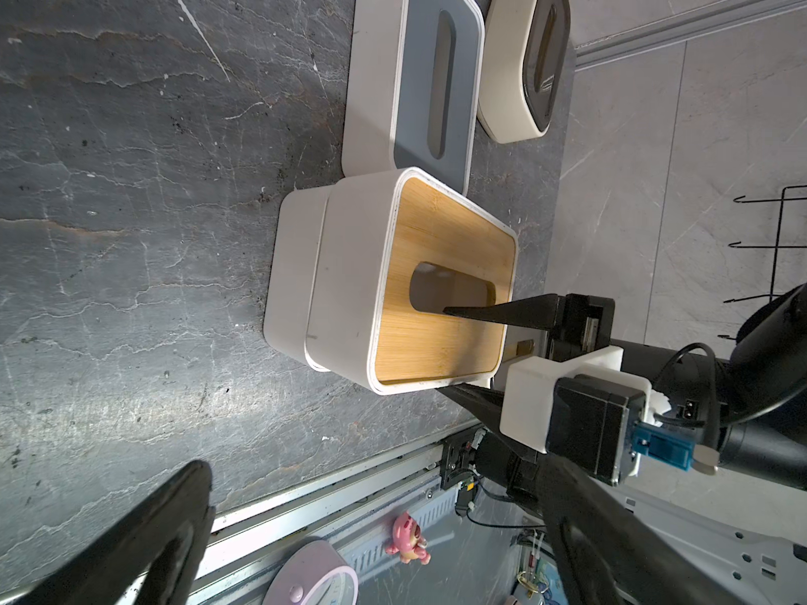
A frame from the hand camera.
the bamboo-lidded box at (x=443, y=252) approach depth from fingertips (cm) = 14.5
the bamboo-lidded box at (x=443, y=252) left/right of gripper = right
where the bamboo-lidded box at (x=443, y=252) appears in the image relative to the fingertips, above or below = above
